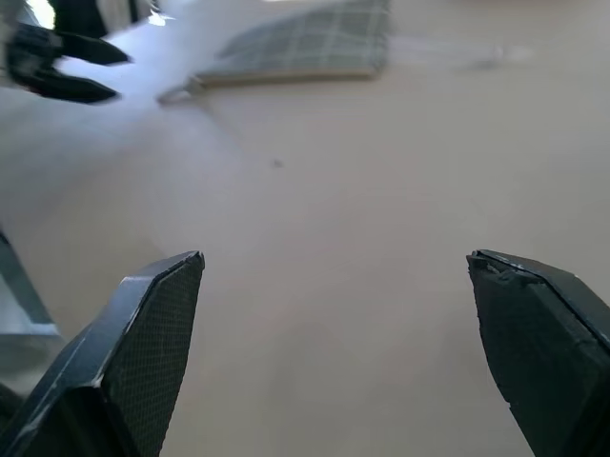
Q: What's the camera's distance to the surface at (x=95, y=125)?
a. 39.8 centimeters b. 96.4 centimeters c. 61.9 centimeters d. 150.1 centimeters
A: a. 39.8 centimeters
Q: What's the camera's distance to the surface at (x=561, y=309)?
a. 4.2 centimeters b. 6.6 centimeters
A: b. 6.6 centimeters
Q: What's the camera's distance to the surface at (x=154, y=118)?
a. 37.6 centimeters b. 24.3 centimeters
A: a. 37.6 centimeters
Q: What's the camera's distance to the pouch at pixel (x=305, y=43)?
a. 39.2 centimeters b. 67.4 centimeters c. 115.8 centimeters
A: a. 39.2 centimeters
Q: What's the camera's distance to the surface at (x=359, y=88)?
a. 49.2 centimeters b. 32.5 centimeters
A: b. 32.5 centimeters
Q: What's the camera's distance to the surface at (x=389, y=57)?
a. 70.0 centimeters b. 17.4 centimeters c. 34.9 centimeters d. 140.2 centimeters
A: c. 34.9 centimeters
